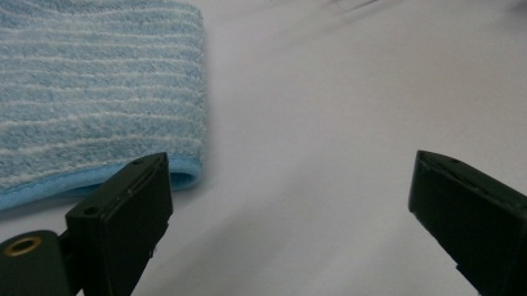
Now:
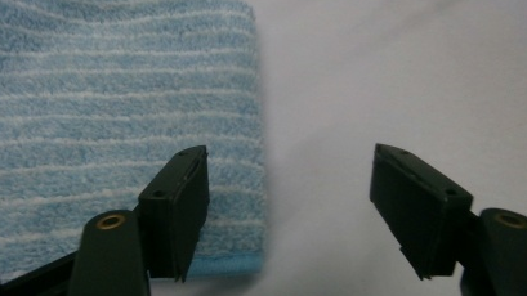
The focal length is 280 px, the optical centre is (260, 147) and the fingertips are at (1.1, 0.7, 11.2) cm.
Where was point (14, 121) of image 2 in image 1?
out of view
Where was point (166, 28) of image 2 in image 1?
[129, 18]
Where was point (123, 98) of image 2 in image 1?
[89, 62]
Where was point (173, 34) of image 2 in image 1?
[134, 22]
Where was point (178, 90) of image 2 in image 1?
[136, 59]
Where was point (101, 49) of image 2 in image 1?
[71, 29]
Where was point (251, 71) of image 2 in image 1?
[198, 50]
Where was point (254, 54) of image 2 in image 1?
[200, 40]
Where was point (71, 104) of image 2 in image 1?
[42, 64]
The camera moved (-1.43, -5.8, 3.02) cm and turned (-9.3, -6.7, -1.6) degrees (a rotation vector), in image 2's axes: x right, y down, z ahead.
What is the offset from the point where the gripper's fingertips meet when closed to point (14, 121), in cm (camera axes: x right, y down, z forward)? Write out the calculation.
In image 1: out of view, so can't triangulate
Estimated depth ≈ 12.8 cm
Right of the camera ≈ -11.4 cm
Down from the camera ≈ -1.2 cm
From the fingertips = (right, down, depth) − fingertips = (-11.4, -1.2, 12.8) − (1.1, 0.7, 11.2) = (-12.5, -1.9, 1.6) cm
Would closing now pinch that exact spot? no
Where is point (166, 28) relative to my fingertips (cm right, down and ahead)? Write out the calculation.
In image 1: (129, 18)
Lens distortion: small
With the camera's turn undone = (129, 18) rotated by (9.3, 6.7, 1.6) degrees = (161, -38)
Parallax in y = -38 − 28 = -66 px
Pixels from centre = -38 − 147 = -185 px
Depth = (focal length × move down − pixels from centre × move ahead) ÷ parallax = (280 × (-5.8) − (-185) × 3.02) ÷ (-66) = (-1624 − (-558.7)) ÷ (-66) = -1065.3 ÷ (-66) = 16.1 cm
Right of the camera = (x − centre x) × depth ÷ focal length = (166 − 260) × 16.1 ÷ 280 = -5.4 cm
Down from the camera = (y − centre y) × depth ÷ focal length = (28 − 147) × 16.1 ÷ 280 = -6.8 cm
From the fingertips = (right, down, depth) − fingertips = (-5.4, -6.8, 16.1) − (1.1, 0.7, 11.2) = (-6.5, -7.5, 4.9) cm
Would closing now pinch that exact spot? no
